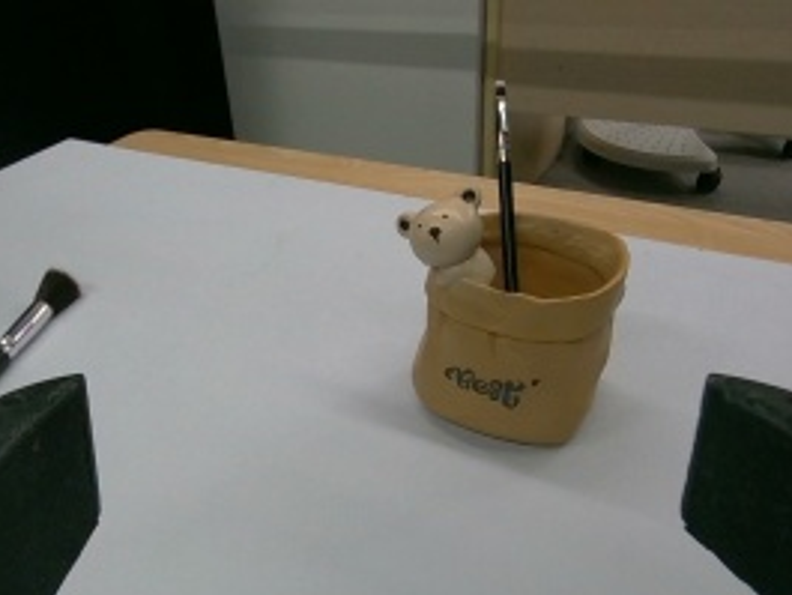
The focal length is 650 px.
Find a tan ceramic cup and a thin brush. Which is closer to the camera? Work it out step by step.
Tan ceramic cup: at (515, 348), depth ≈ 24.7 cm
Thin brush: at (55, 291), depth ≈ 40.4 cm
Comparison: 24.7 < 40.4
Closer to the camera: tan ceramic cup
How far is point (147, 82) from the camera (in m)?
1.546
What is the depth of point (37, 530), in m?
0.073
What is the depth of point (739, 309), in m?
0.337
